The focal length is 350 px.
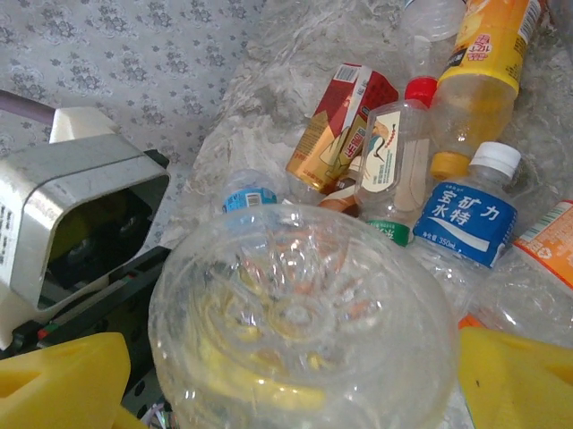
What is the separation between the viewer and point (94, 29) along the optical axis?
23.65 inches

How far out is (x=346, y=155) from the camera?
37.7 cm

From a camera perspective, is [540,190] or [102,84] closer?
[540,190]

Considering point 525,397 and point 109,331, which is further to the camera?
point 109,331

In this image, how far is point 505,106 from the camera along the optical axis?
0.277m

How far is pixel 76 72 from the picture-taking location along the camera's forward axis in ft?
1.971

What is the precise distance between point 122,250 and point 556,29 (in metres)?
0.382

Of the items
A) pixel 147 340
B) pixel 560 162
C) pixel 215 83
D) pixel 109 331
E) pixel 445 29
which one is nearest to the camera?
pixel 109 331

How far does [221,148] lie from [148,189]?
0.554 metres

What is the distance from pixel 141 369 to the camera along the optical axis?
15.0 centimetres

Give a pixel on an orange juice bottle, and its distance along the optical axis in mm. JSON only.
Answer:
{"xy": [483, 63], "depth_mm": 273}

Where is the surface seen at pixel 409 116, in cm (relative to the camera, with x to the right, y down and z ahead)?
(10.9, -8.8, 31.1)

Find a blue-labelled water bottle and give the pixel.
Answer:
[466,214]

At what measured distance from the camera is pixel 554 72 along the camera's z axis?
29.0 centimetres

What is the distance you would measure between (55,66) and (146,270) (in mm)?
601

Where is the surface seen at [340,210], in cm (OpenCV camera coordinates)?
(5.3, -0.4, 34.8)

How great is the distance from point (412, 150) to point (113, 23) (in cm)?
59.4

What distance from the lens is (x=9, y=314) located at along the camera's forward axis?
0.386 feet

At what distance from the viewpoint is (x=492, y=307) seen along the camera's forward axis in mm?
230
